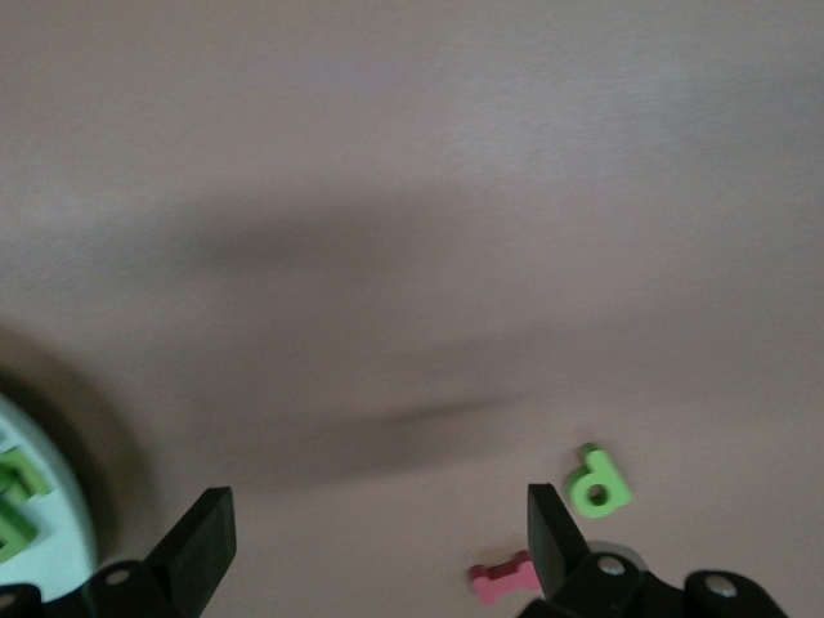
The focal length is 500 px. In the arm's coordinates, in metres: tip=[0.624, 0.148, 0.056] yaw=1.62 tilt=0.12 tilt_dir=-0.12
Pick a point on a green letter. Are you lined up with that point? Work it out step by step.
Green letter: at (596, 482)
Going straight down, the gripper lands at: (391, 414)
Error right in the picture ≈ 0.093 m
Error up in the picture ≈ -0.033 m
Picture right, in the arm's axes = (cos(yaw), sin(yaw)) = (cos(1.62), sin(1.62)) = (-0.049, 0.999)
Picture up, in the arm's axes = (-sin(yaw), cos(yaw)) = (-0.999, -0.049)
Move = error right * picture right + error up * picture up = 0.093 * (-0.049, 0.999) + (-0.033) * (-0.999, -0.049) = (0.028, 0.095) m
Goal = tip + move = (0.624, 0.148) + (0.028, 0.095) = (0.652, 0.243) m
Distance to move = sqrt(0.028^2 + 0.095^2) = 0.099 m
Lined up (within 0.02 m)? 0.099 >= 0.02, so no
